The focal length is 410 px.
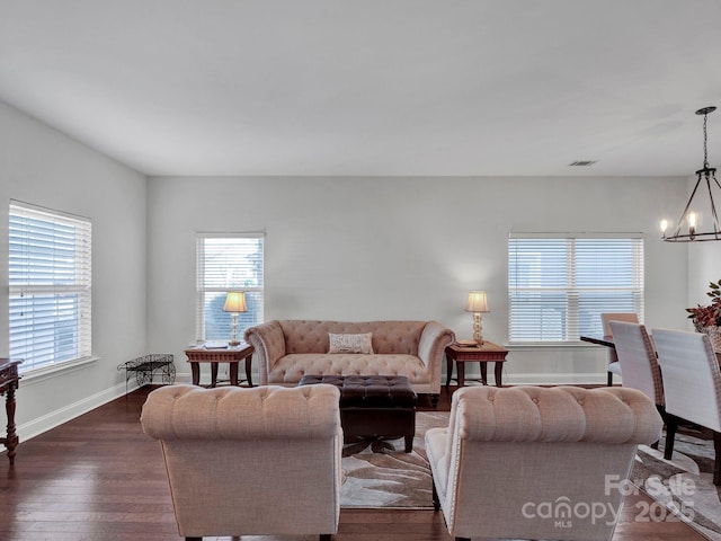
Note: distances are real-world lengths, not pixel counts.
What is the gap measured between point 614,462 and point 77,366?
4.58 metres

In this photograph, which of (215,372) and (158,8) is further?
(215,372)

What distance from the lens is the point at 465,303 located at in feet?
17.8

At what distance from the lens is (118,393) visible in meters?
4.81

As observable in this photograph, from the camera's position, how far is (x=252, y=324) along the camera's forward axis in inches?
214

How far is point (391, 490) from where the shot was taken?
2.62 metres

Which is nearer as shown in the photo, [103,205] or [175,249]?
[103,205]

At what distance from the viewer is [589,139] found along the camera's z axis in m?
3.99

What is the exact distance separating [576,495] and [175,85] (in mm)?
3354

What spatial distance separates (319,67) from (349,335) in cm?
312

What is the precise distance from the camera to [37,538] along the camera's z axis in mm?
2162

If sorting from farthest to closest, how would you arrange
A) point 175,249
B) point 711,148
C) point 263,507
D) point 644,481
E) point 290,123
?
point 175,249
point 711,148
point 290,123
point 644,481
point 263,507

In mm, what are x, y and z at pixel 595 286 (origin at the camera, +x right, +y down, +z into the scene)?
(3127, 217, 5484)

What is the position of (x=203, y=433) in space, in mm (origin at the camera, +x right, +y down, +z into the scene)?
(-619, 641, 1622)

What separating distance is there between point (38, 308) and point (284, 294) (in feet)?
8.39

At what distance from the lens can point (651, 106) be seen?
3.22 meters

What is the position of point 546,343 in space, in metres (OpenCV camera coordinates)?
(2.46, 0.96, 5.44)

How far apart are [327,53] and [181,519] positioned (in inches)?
101

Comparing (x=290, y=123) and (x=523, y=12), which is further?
(x=290, y=123)

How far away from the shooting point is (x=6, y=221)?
130 inches

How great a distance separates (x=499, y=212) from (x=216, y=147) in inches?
141

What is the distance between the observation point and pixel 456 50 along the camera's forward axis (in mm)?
2439

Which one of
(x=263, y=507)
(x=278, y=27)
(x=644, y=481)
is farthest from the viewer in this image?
(x=644, y=481)
